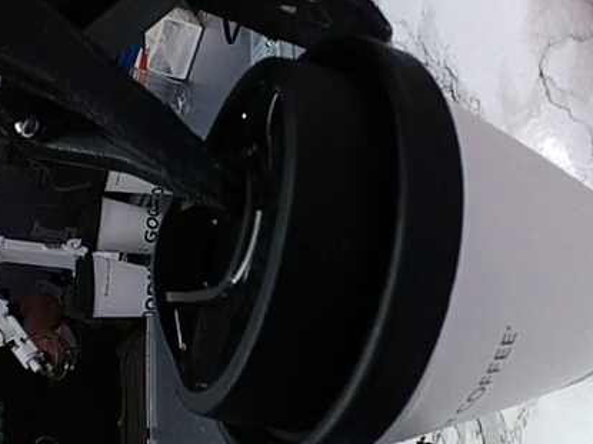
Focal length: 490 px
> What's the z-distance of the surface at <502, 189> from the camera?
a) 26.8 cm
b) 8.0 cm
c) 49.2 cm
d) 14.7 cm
b)
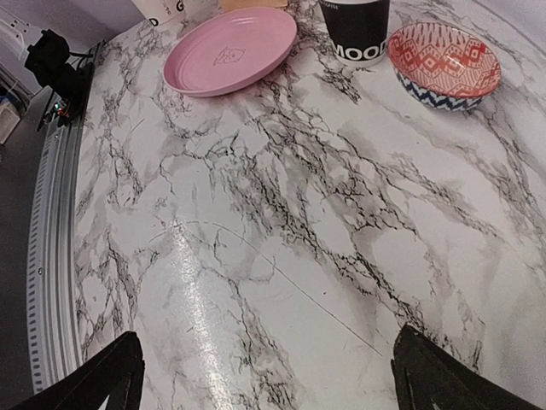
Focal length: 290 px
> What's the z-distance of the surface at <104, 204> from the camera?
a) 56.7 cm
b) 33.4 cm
b)
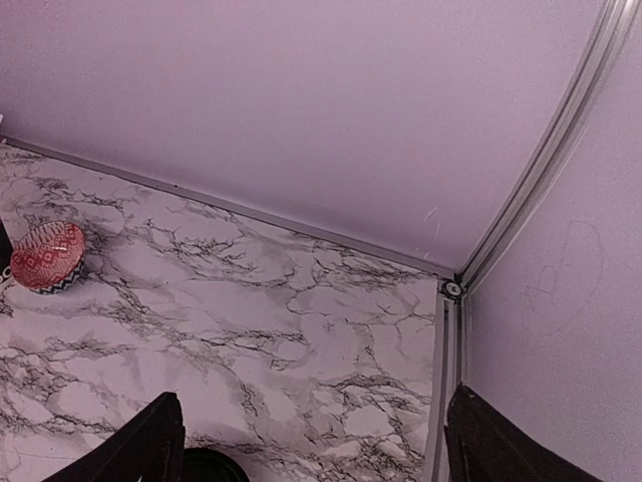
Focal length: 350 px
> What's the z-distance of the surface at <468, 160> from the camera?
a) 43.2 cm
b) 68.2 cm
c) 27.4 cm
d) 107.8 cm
a)
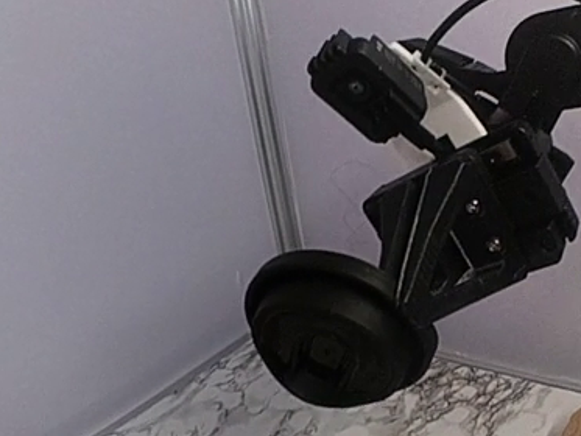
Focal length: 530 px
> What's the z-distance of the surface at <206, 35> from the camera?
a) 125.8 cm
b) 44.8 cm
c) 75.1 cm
c)
